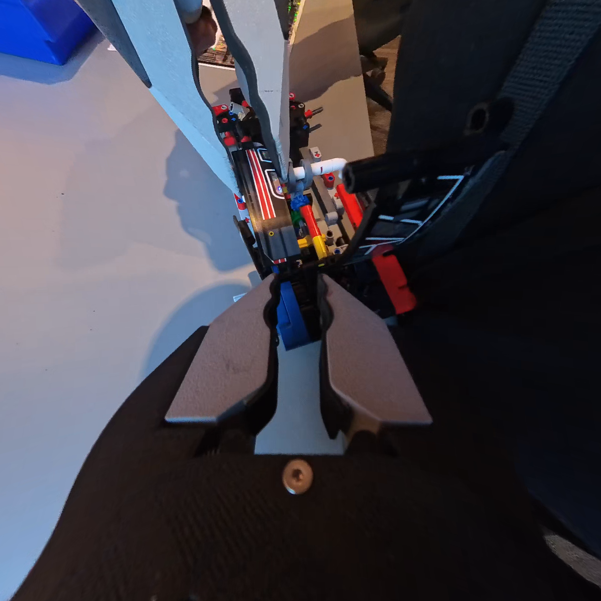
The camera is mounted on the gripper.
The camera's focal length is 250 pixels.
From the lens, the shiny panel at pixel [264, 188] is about 15.3 centimeters away.
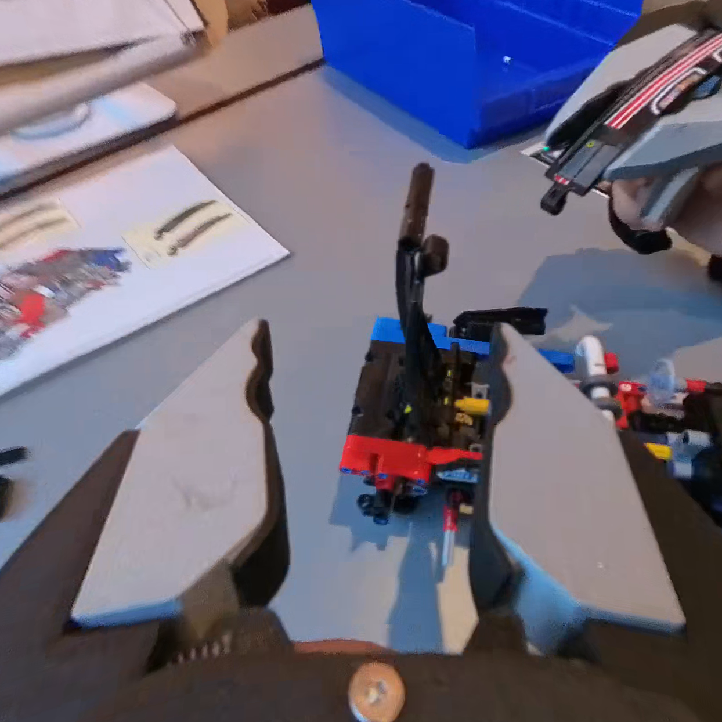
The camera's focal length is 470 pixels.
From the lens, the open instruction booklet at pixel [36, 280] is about 34.2 centimeters away.
